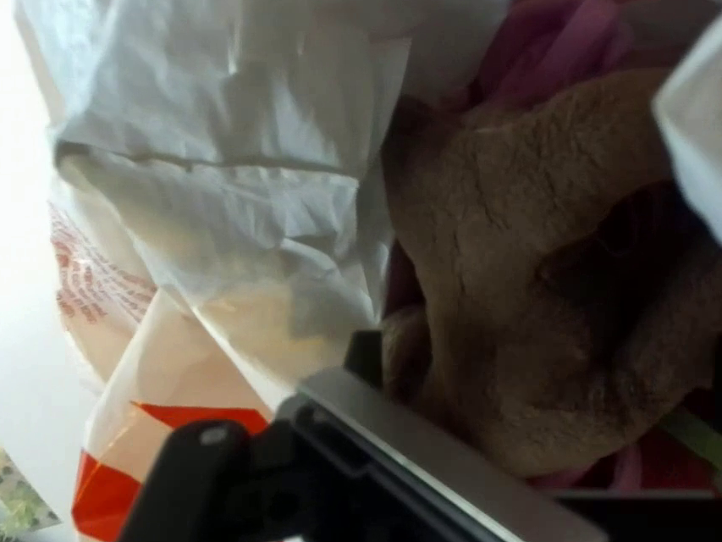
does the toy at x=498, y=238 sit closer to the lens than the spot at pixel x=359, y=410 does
No

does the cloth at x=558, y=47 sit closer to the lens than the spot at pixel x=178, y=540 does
No

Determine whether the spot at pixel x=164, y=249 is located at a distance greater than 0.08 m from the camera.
Yes

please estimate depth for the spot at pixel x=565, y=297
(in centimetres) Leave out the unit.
14.3

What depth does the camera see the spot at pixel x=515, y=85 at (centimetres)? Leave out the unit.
16.8

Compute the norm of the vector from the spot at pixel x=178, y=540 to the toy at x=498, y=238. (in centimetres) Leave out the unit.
9.0

